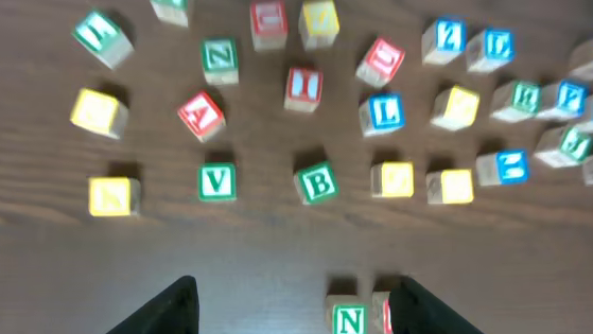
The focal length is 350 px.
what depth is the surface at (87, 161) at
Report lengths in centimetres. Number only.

30.5

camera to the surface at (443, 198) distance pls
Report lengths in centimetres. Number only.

32.1

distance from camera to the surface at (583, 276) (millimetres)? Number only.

367

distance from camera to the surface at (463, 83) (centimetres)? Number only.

37.0

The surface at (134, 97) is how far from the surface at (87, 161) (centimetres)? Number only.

7.2

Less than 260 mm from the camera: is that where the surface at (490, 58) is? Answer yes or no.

No.

